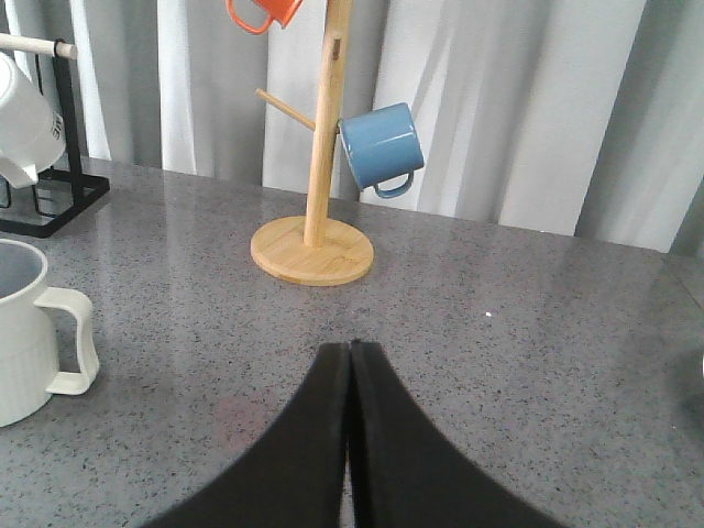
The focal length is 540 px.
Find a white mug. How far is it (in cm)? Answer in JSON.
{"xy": [30, 376], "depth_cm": 34.1}
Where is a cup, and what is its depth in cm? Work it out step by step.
Location: (380, 138)
Edge pixels: (349, 163), (419, 144)
Span in the image = sqrt((419 - 349)**2 + (163 - 144)**2) = 73 px
Real span ~ 6.8 cm
Depth = focal length * real span / span in the image = 540 * 6.8 / 73 = 50.3 cm
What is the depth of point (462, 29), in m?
0.58
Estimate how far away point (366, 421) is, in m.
0.08
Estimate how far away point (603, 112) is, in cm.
60.7
